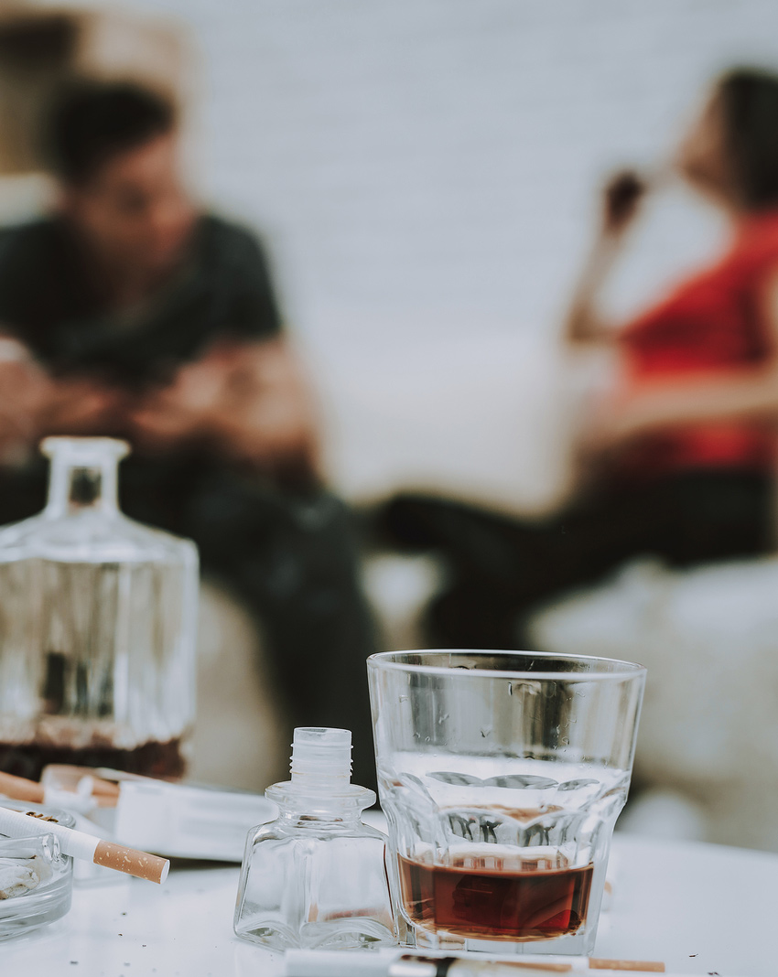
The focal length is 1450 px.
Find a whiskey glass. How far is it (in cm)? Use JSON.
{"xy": [502, 793], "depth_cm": 42.7}
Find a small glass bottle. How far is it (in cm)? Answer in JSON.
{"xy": [317, 858], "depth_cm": 44.4}
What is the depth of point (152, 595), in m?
0.635
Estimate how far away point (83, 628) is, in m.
0.620
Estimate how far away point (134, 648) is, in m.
0.624
